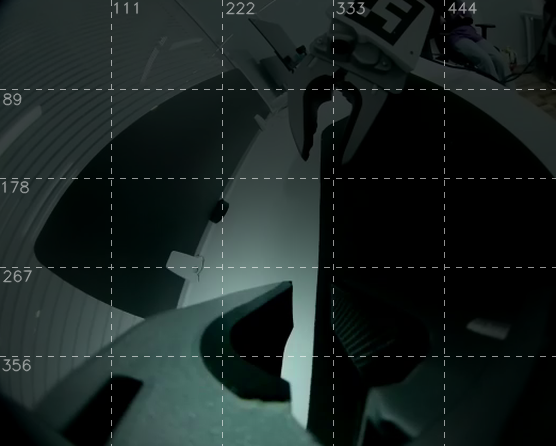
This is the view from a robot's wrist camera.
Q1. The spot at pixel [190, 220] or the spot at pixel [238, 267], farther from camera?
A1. The spot at pixel [190, 220] is the farther one.

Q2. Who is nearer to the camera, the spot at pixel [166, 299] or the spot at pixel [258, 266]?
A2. The spot at pixel [258, 266] is in front.

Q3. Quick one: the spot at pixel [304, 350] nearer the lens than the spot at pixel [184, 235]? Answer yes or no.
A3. yes

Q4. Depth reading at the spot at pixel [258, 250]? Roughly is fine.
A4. Estimated at 21 cm.

